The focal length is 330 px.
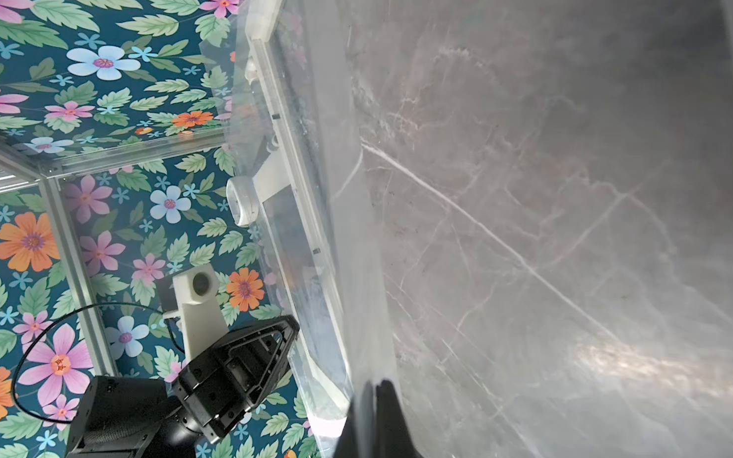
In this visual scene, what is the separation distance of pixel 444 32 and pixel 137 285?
35.94 inches

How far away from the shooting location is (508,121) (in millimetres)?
127

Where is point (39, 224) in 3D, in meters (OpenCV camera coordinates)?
(-0.721, -0.013, 0.747)

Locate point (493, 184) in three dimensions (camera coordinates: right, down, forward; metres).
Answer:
(0.056, -0.019, 0.144)

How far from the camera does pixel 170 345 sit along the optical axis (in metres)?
0.83

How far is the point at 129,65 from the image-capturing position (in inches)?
20.24

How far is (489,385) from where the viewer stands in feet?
0.63

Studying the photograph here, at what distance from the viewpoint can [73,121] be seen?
613 millimetres

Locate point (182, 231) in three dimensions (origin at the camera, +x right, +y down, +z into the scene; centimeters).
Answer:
(-46.9, 0.3, 85.9)

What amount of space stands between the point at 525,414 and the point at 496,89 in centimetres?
15.0

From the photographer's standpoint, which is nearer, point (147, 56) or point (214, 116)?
point (147, 56)

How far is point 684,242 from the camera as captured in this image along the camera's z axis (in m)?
0.09

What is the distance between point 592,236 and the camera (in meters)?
0.11

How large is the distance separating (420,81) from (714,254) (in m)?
0.13

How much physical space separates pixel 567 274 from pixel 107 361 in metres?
0.93

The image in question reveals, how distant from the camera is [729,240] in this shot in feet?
0.27

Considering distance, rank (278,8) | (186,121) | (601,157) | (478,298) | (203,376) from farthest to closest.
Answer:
(186,121) → (203,376) → (278,8) → (478,298) → (601,157)

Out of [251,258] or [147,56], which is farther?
[251,258]

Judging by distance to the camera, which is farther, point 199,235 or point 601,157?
point 199,235

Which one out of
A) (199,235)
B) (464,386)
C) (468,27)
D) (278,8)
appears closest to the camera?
(468,27)

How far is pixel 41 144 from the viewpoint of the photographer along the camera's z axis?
2.137 feet

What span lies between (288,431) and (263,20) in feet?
3.07

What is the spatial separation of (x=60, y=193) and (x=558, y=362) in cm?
98.2
